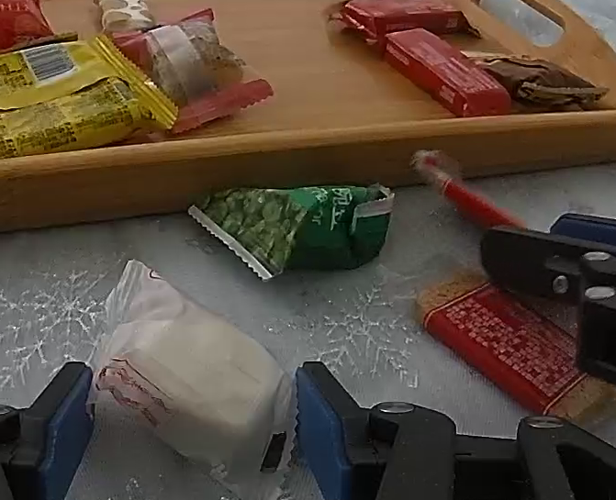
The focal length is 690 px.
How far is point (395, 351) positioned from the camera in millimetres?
195

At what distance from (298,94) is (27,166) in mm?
136

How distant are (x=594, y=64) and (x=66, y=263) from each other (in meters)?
0.285

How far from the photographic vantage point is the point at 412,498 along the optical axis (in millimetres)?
80

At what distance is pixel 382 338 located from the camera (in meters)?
0.199

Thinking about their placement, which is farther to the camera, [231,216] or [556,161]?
[556,161]

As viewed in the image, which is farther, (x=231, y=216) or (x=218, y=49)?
(x=218, y=49)

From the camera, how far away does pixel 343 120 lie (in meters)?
0.285

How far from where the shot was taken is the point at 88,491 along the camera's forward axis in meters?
0.145

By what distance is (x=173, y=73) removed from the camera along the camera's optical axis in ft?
0.859

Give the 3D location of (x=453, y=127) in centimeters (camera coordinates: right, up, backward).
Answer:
(5.6, 4.6, -25.5)

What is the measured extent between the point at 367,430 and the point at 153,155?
0.136 m

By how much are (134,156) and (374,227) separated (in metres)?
0.079

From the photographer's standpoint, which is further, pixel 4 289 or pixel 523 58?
pixel 523 58

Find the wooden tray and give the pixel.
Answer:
(295, 177)

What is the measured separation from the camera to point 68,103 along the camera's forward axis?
0.240m

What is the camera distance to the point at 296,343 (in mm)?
193

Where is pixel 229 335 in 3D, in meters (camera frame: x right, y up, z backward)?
(-0.018, -0.020, -0.158)
